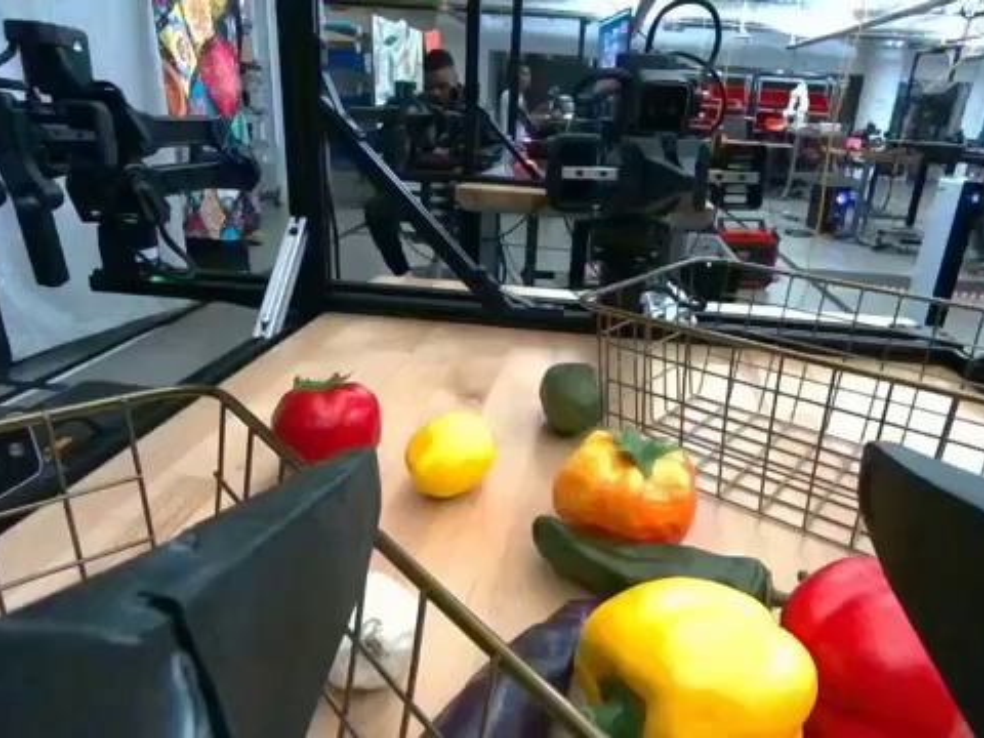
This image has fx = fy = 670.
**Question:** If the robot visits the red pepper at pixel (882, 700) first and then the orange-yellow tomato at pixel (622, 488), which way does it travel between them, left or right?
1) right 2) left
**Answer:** 2

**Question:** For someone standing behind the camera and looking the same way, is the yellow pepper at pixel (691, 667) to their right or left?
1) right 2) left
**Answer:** 1

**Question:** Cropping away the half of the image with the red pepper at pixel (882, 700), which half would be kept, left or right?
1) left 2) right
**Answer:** 1

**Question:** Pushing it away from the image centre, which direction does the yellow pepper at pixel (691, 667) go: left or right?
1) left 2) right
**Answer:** 2

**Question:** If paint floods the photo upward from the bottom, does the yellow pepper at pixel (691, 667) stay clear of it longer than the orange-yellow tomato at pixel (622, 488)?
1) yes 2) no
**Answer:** 2

